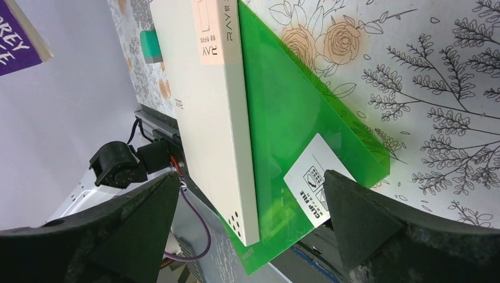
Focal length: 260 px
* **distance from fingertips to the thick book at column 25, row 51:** 0.351 m
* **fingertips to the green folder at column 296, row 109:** 0.082 m
